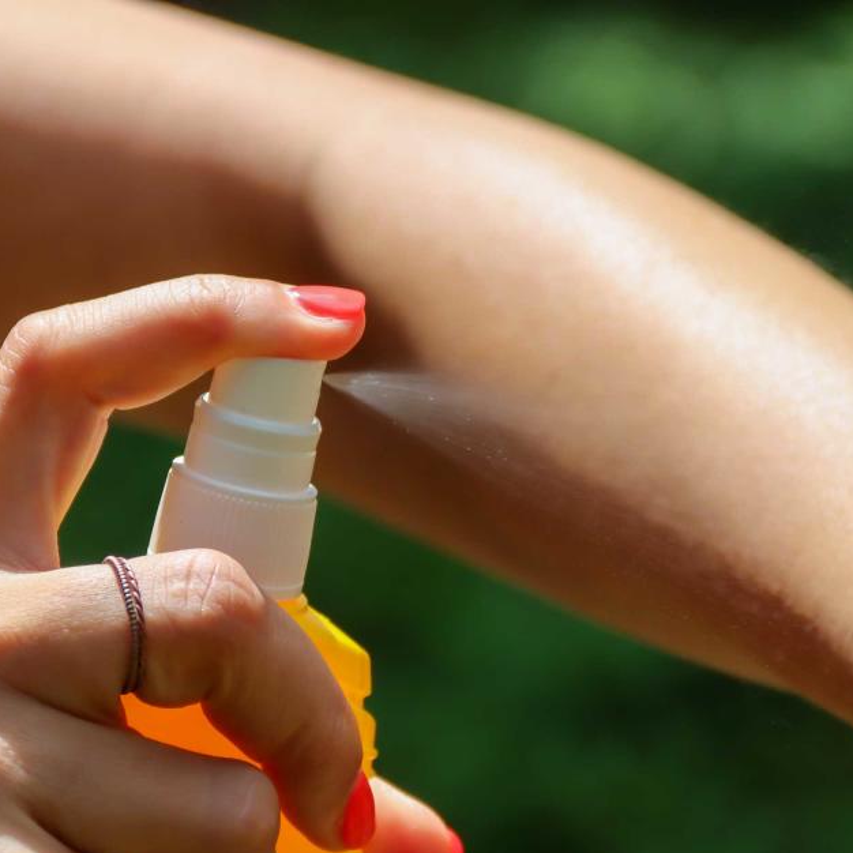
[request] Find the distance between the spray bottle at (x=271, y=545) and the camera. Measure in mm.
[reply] 392 mm.
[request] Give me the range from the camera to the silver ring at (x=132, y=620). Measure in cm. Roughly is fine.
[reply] 37 cm.
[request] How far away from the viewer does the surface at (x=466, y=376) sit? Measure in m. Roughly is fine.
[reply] 0.48 m.
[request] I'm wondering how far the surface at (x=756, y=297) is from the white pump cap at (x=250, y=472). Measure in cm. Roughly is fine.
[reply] 11 cm.
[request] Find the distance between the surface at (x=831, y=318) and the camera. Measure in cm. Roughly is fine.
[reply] 46 cm.
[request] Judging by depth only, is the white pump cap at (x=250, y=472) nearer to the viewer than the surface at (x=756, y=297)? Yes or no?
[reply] Yes.
